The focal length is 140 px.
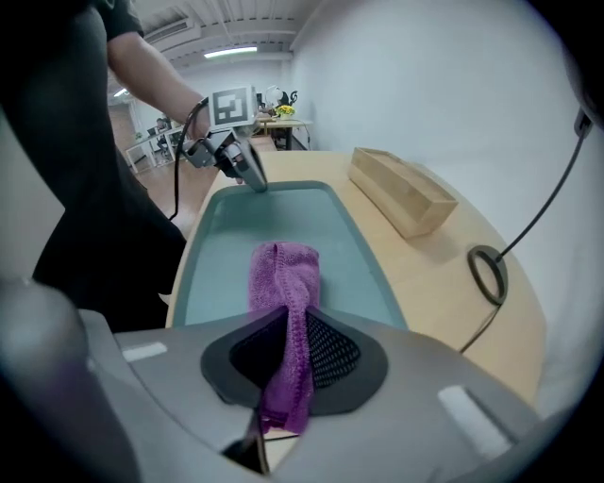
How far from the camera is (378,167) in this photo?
0.240m

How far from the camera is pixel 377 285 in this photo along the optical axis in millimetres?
159

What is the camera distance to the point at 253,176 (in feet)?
0.789

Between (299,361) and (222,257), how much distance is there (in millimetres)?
151

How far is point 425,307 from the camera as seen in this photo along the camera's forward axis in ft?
0.459

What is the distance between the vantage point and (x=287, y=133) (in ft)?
4.577

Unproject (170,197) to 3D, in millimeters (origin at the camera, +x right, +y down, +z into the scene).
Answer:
(-1911, -591, 1609)

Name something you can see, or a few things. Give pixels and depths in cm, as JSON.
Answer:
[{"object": "cloth", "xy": [283, 283], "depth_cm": 11.0}, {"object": "tray", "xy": [236, 254], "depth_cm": 17.8}]

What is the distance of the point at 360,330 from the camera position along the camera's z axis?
0.063m

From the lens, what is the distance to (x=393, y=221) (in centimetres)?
23.2

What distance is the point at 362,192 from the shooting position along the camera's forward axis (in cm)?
30.8

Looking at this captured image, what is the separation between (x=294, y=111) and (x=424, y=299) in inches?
70.08

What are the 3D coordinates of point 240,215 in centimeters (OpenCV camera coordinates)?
(-10.2, -3.8, 22.8)

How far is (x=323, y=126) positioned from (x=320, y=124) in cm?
11.2

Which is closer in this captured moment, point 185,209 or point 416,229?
point 416,229

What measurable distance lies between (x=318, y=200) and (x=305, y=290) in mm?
200

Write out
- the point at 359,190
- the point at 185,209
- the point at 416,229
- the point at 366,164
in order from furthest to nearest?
the point at 185,209 > the point at 359,190 > the point at 366,164 > the point at 416,229

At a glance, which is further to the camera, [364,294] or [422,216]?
[422,216]
